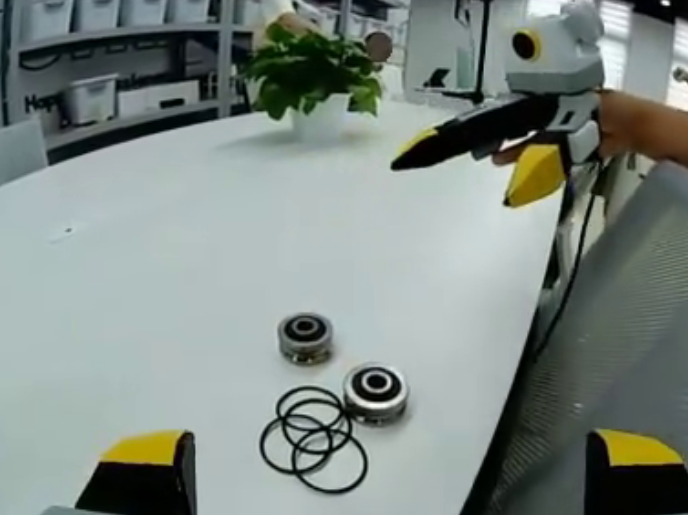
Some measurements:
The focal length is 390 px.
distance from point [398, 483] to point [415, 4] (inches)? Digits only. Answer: 239.6
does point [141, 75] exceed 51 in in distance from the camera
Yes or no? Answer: Yes.
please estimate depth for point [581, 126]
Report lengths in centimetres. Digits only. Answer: 20.9
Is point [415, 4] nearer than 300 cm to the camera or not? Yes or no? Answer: No.
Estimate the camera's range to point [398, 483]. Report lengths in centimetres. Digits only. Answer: 18.8
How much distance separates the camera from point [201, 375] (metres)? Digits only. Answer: 0.260
